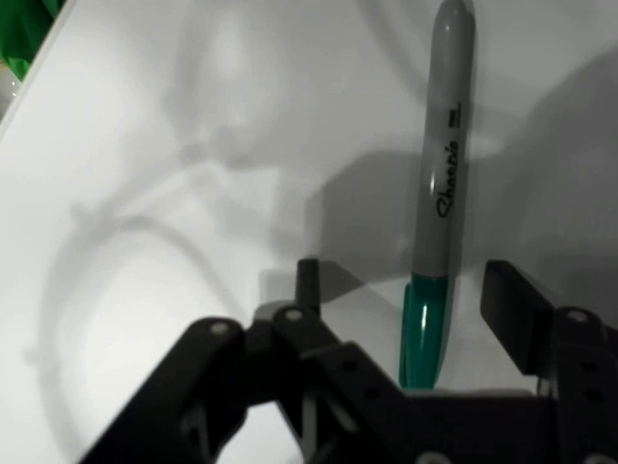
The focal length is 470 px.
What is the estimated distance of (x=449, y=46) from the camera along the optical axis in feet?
0.474

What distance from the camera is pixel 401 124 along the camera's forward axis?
15.4 centimetres

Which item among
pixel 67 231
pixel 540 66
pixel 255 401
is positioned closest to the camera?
pixel 255 401

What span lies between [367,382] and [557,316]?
0.063m

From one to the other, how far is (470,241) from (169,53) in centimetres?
11.8

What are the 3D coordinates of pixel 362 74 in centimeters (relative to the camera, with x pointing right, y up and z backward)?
(1.7, 5.0, -15.1)

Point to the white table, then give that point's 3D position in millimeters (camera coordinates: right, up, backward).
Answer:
(123, 290), at (-68, -22, -174)

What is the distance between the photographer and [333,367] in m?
0.094

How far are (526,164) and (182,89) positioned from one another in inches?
4.56

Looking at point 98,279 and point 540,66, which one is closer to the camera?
point 540,66

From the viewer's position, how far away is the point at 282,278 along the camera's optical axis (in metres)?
0.170

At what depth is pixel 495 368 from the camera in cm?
17.4

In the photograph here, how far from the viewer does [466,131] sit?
153 millimetres

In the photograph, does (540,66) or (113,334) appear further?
(113,334)

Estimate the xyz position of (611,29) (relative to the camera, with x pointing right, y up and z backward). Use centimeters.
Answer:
(9.2, 6.2, -14.4)

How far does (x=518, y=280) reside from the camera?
0.144 meters

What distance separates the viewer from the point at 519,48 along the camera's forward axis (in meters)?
0.147

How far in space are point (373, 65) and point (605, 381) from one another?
0.108 meters
